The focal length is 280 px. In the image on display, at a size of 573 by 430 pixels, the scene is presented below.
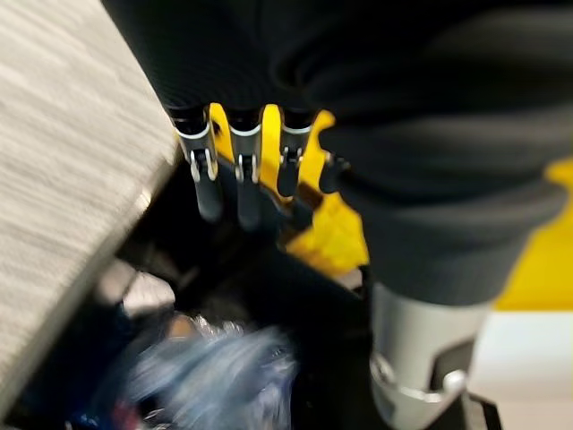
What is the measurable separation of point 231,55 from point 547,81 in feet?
0.21

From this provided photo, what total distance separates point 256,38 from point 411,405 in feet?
0.43

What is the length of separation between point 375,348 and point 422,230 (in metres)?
0.07

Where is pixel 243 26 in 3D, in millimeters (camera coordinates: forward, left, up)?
(60, 10, 44)

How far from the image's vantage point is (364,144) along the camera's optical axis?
6.0cm

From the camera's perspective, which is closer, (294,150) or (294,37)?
(294,37)

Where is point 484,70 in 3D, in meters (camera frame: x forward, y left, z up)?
(0.045, -0.031, 0.026)

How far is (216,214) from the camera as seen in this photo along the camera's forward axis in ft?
0.55

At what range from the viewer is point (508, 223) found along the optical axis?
0.06 meters

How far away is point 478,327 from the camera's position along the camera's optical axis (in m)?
0.09

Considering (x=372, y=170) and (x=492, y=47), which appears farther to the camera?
(x=372, y=170)

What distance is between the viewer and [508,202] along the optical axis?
0.06m

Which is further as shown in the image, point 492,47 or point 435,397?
point 435,397

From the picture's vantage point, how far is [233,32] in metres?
0.06

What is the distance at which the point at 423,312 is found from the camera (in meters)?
0.09

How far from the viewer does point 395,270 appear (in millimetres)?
80
